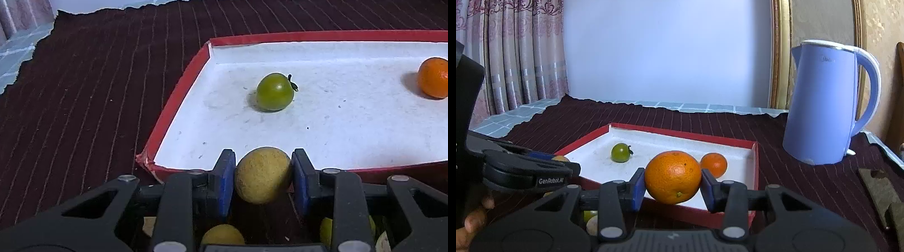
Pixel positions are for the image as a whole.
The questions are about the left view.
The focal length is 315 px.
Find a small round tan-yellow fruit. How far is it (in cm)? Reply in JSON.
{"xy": [262, 174], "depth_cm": 13.0}
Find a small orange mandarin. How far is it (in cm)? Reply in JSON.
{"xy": [437, 78], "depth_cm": 26.2}
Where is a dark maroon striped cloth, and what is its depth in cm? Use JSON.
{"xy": [97, 74], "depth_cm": 39.2}
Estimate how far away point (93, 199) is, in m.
0.082
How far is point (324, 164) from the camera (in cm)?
23.4
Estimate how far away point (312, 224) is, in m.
0.193
